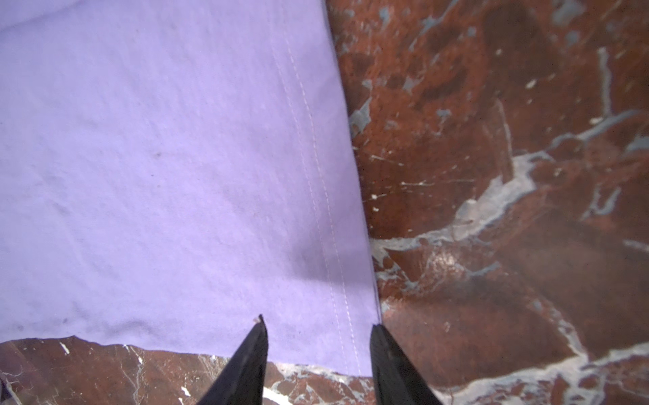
Compute the depth of the surface at (376,280) in camera coordinates. Roughly is fine. Reply in plain English.
=> 11cm, roughly.
The surface at (429,243) or the surface at (54,301), farther from camera? Reply in plain English.
=> The surface at (54,301), it's more distant.
Please compute the straight-line distance between the surface at (307,179) and the surface at (376,280). Roughly is fine. Reply in plain English.
=> approx 6cm
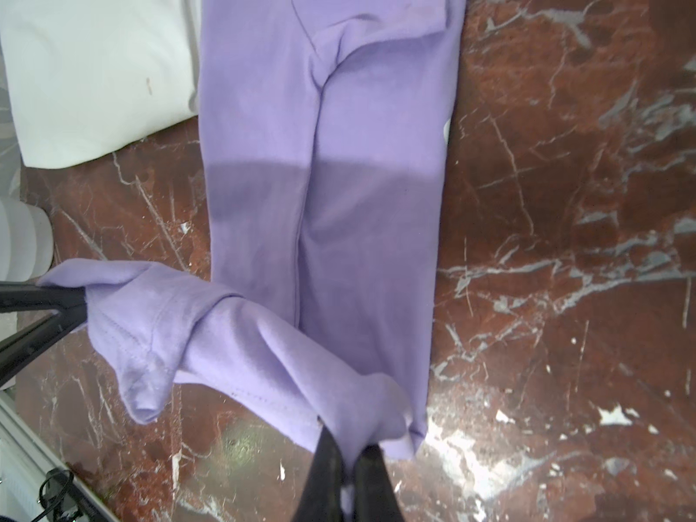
Compute the depth of the surface at (112,414) in camera coordinates. Roughly is fine. Reply in plain English.
=> 34cm, roughly.
The surface at (95,366) or the surface at (616,131), farther from camera? Reply in plain English.
=> The surface at (95,366), it's more distant.
Please compute the straight-line distance between the surface at (95,366) and the surface at (221,109). Roughly is fine. Reply in plain English.
=> approx 34cm
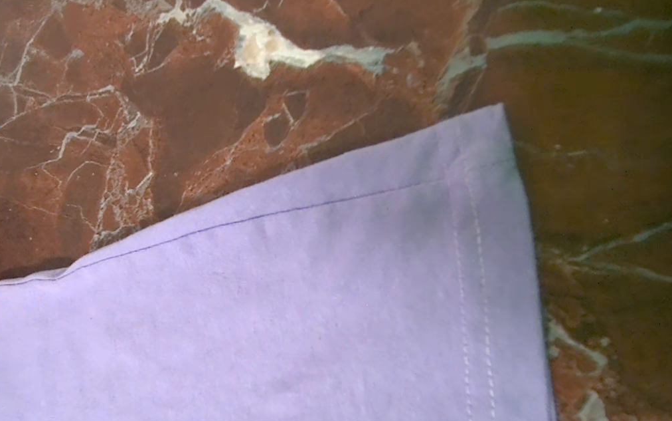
Compute the depth of the surface at (385,149) in camera coordinates. Roughly is fine. Reply in plain English.
=> 17cm, roughly.
Please compute the straight-line distance between the surface at (515,197) and the surface at (287,189). Roughly is fine. Reply in plain English.
=> approx 8cm
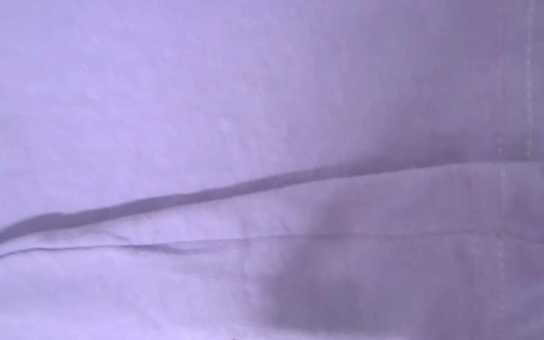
Compute the depth of the surface at (454,268) in camera coordinates. Roughly is fine. Reply in plain English.
=> 9cm, roughly.
Please compute the straight-line distance between the surface at (198,158) and the surface at (33,145). Roughly is fine. Reply in plain English.
=> approx 6cm
